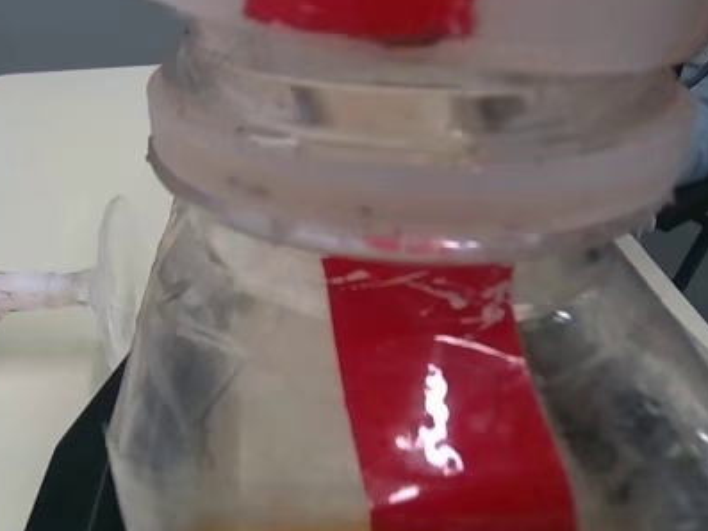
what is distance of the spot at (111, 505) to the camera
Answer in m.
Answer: approximately 0.06 metres
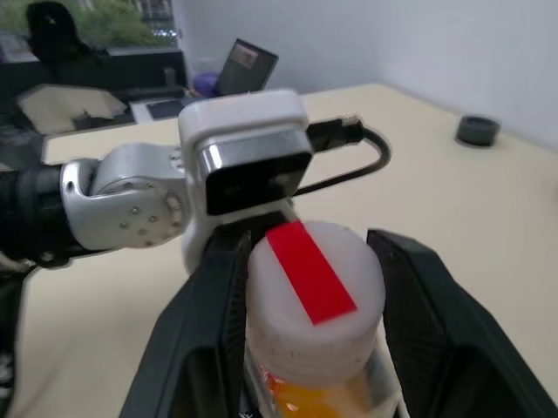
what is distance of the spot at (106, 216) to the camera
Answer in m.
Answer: approximately 0.19 metres
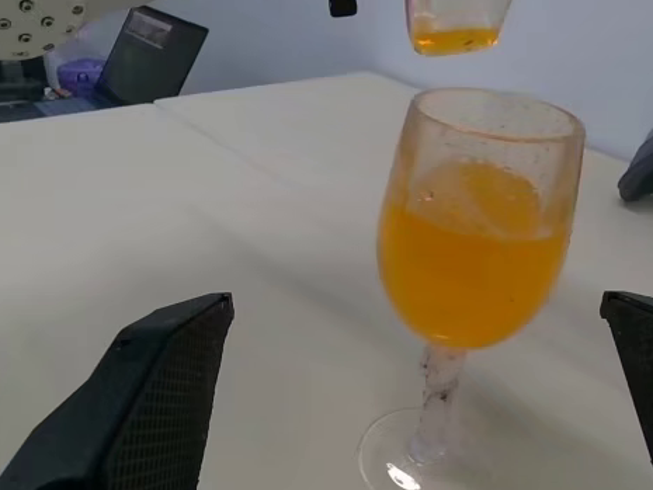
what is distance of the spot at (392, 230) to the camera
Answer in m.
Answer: approximately 0.20 metres
